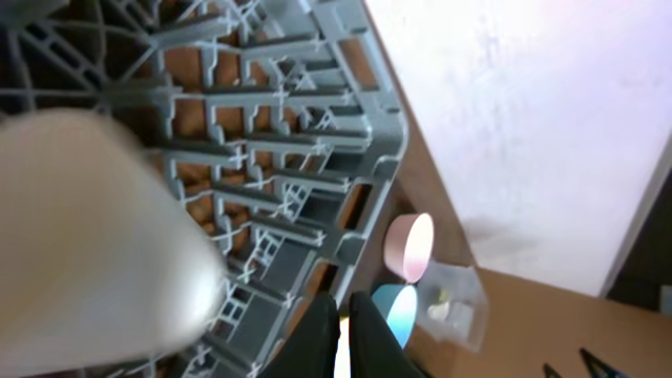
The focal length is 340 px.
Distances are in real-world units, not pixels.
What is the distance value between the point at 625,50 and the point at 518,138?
20.2 cm

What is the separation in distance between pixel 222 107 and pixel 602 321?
1.218 metres

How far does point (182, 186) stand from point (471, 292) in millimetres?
790

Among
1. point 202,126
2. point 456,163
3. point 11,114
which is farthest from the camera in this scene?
point 456,163

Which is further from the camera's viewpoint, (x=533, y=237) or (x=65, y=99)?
(x=533, y=237)

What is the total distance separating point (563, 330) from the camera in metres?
1.023

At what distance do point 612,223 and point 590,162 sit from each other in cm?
21.6

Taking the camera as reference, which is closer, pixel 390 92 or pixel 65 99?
pixel 65 99

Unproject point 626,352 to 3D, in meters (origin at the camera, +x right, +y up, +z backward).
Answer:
(0.797, -0.451, -0.936)

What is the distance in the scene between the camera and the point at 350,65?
33.2 cm

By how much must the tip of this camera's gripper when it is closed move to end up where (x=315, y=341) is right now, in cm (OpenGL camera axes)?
(-0.4, 0.4, 2.9)

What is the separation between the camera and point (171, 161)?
24.8 centimetres

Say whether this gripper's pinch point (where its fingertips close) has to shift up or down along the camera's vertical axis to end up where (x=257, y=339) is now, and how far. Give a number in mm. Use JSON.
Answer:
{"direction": "down", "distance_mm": 102}

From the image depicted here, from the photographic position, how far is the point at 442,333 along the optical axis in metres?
0.907

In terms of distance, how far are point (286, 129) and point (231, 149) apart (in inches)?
5.29

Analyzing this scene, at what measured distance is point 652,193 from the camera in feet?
1.856

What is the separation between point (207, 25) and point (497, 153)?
57.0 cm

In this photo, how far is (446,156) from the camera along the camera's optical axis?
2.293ft

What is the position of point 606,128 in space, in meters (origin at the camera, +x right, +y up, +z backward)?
(0.385, 0.088, -0.485)

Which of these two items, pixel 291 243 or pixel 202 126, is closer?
pixel 202 126

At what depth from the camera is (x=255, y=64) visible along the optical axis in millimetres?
307

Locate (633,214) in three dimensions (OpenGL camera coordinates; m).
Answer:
(0.551, -0.047, -0.630)

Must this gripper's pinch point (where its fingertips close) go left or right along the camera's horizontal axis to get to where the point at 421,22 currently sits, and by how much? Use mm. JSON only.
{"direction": "right", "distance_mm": 111}

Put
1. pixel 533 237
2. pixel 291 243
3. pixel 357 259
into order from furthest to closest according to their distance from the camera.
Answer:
pixel 533 237, pixel 291 243, pixel 357 259

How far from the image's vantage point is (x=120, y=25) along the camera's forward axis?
215 mm

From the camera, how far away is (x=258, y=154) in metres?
0.323

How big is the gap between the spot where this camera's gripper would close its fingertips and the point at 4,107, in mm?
201
